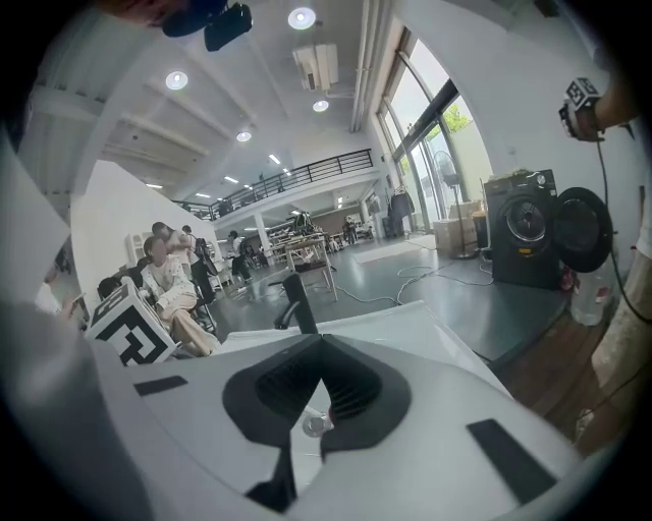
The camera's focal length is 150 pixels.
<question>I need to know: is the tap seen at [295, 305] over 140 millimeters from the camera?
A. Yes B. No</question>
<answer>A.</answer>
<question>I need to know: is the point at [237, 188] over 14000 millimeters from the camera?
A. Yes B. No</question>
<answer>B.</answer>
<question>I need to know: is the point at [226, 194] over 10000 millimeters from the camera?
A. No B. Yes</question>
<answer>A.</answer>
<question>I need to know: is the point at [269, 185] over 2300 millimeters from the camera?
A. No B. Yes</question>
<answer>B.</answer>
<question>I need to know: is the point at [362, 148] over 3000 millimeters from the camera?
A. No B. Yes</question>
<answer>B.</answer>
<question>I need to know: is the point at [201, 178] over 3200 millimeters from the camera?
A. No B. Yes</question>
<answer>B.</answer>
